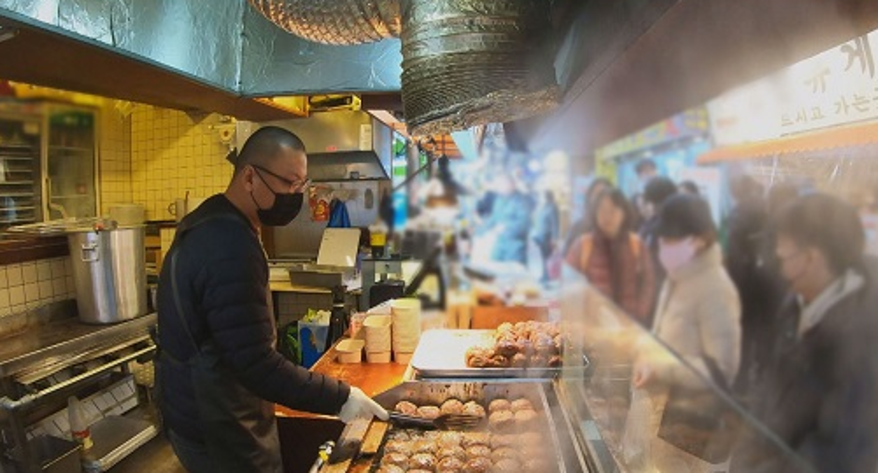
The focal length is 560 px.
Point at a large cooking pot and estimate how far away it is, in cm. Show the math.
Position in the image: (109, 274)
Opposite edges: (106, 230), (113, 323)
Span in pixels = √((113 - 106)² + (323 - 230)²) = 93 px
Real span ≈ 41.1 cm
Depth = focal length · real span / span in pixels = 560 · 41.1 / 93 = 247.5 cm
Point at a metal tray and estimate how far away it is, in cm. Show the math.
Position in the image: (454, 358)
Opposite edges: (416, 351), (580, 372)
Span in pixels = √((580 - 416)² + (372 - 351)²) = 165 px
Real span ≈ 52.8 cm
Depth = focal length · real span / span in pixels = 560 · 52.8 / 165 = 179.2 cm
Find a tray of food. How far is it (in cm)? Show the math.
Position in the image: (493, 352)
Opposite edges: (412, 356), (586, 360)
Span in pixels = √((586 - 412)² + (360 - 356)²) = 174 px
Real span ≈ 52.7 cm
Depth = focal length · real span / span in pixels = 560 · 52.7 / 174 = 169.6 cm
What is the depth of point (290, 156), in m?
1.528
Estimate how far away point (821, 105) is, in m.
1.270
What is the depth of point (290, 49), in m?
1.702
